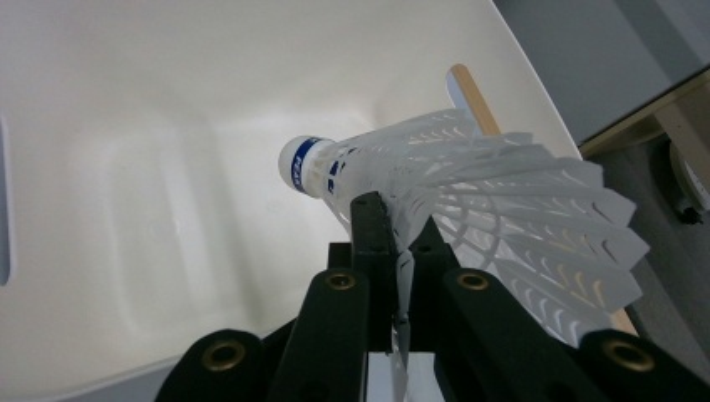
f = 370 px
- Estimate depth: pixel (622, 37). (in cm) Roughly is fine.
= 107
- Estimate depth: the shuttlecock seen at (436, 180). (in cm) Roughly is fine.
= 13
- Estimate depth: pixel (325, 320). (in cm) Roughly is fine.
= 6
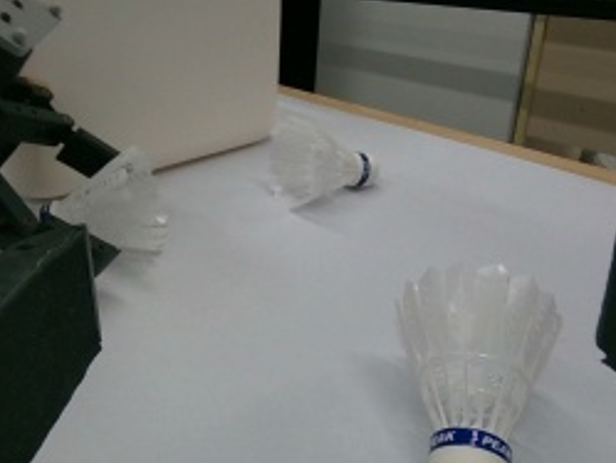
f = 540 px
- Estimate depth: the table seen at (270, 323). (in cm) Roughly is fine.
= 26
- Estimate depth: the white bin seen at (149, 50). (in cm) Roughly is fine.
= 37
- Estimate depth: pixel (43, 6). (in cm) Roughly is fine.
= 25
